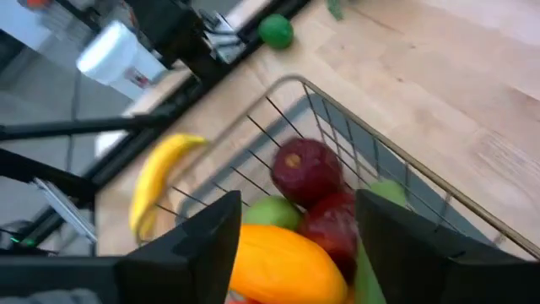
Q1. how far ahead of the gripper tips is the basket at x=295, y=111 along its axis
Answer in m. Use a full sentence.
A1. In the gripper's forward direction, the gap from the tips to the basket at x=295, y=111 measures 0.297 metres.

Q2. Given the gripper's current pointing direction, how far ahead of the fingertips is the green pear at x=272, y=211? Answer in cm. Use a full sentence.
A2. The approach-axis offset between the TCP and the green pear at x=272, y=211 is 13.5 centimetres.

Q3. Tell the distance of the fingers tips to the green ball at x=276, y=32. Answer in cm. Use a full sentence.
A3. Measured at the fingertips, my distance to the green ball at x=276, y=32 is 40.1 centimetres.

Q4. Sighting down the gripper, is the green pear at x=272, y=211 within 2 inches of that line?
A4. No

